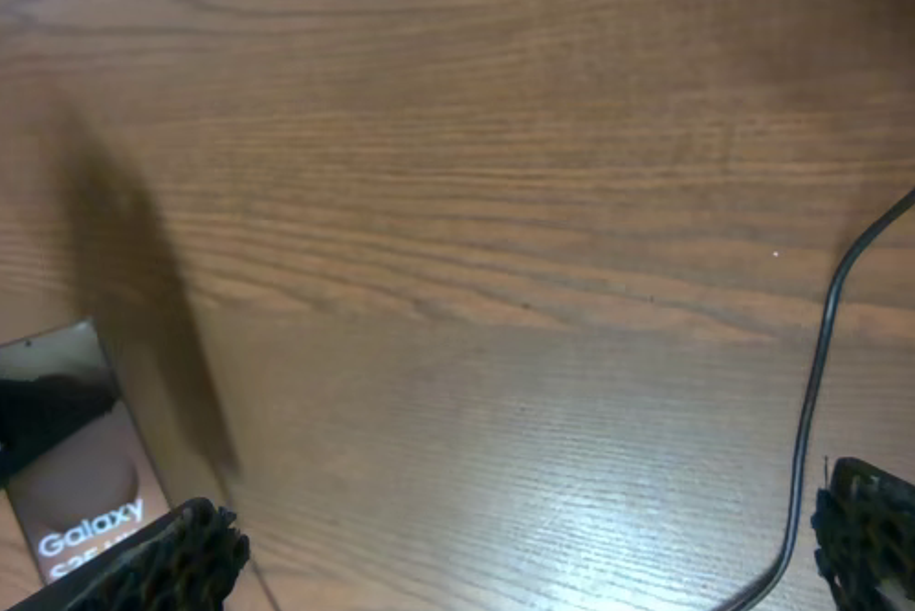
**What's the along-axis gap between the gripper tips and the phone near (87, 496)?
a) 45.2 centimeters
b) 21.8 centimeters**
b

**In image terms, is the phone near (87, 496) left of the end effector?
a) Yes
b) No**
a

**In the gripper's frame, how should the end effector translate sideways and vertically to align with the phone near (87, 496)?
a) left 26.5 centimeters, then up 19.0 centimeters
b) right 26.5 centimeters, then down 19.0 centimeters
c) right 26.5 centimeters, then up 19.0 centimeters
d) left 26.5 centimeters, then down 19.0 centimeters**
d

